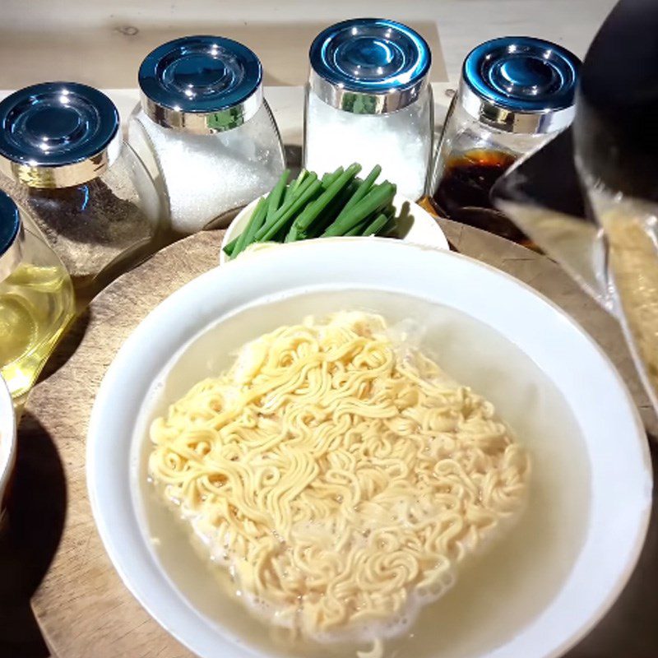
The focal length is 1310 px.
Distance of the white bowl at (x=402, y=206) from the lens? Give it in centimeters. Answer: Somewhere near 61.1 centimeters.
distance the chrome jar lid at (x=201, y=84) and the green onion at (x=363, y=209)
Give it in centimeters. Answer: My estimate is 9.5 centimeters.
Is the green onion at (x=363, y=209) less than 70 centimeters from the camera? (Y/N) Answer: Y
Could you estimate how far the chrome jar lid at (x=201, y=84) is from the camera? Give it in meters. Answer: About 0.599 meters.
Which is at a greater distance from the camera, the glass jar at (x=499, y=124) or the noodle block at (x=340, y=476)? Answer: the glass jar
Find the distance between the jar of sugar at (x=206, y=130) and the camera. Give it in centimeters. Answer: The depth is 59.6 centimeters.
